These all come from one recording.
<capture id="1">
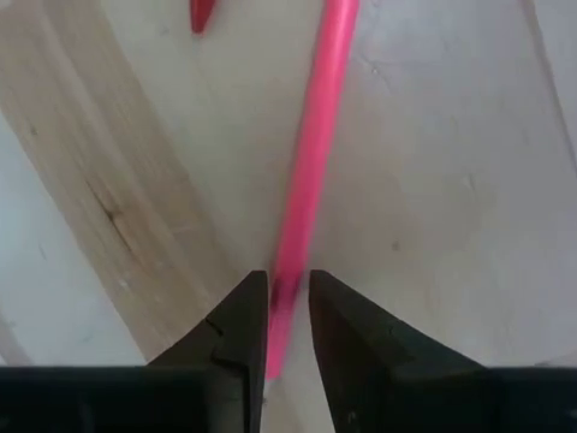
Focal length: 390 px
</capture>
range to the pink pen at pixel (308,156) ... 10.3 centimeters
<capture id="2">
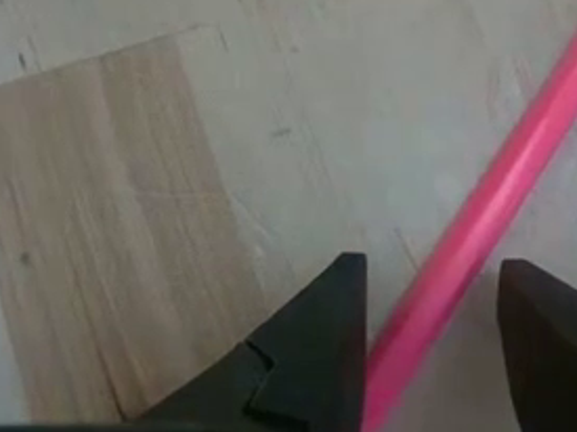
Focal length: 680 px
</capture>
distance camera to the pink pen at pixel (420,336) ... 9.9 centimeters
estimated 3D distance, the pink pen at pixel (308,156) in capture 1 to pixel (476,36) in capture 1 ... 5.0 centimeters
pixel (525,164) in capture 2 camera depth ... 10.2 centimeters
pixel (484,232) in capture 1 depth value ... 11.2 centimeters
